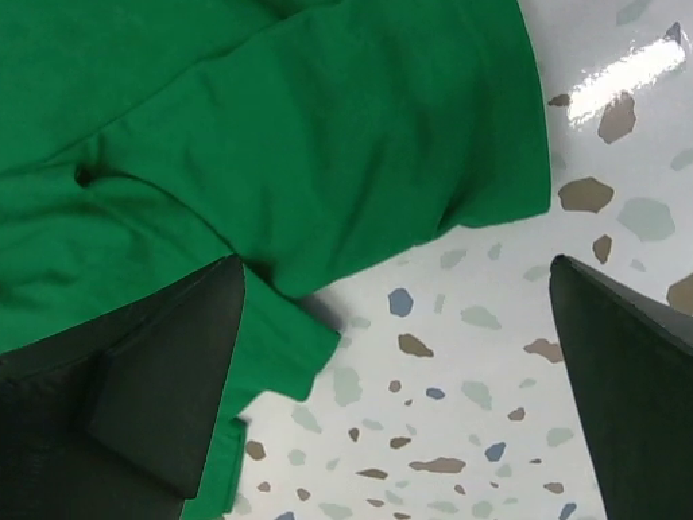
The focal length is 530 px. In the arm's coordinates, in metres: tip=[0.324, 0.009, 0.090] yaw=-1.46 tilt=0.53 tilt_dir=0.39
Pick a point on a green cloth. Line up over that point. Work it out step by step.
Green cloth: at (205, 69)
Going straight down, the gripper lands at: (424, 191)
Gap right in the image ≈ -0.085 m
Gap up in the image ≈ 0.046 m
Image right, in the arm's axes = (cos(yaw), sin(yaw)) = (cos(-1.46), sin(-1.46)) = (0.111, -0.994)
Image up, in the arm's axes = (-sin(yaw), cos(yaw)) = (0.994, 0.111)
Move = gap right · image right + gap up · image up = -0.085 · (0.111, -0.994) + 0.046 · (0.994, 0.111) = (0.036, 0.090) m
Target = tip + move = (0.324, 0.009) + (0.036, 0.090) = (0.360, 0.099) m
Length of the move = √(0.036² + 0.090²) = 0.097 m
Lined up before the move (within 0.02 m)? 0.097 ≥ 0.02, so no
